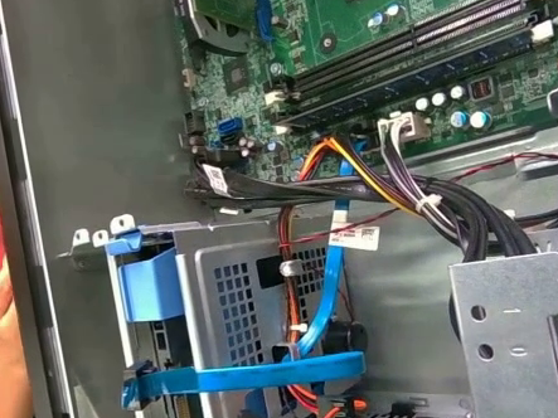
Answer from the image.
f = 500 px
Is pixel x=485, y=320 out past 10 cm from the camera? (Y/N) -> Y.
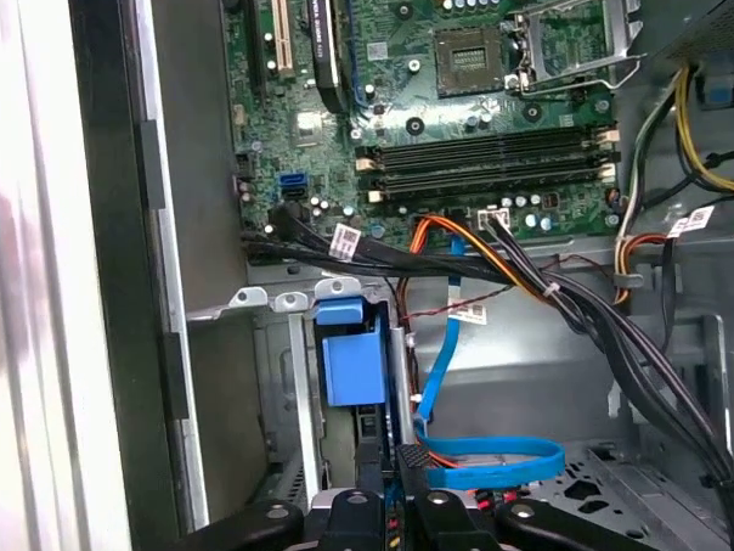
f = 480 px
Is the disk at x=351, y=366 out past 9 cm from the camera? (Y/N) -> Y.
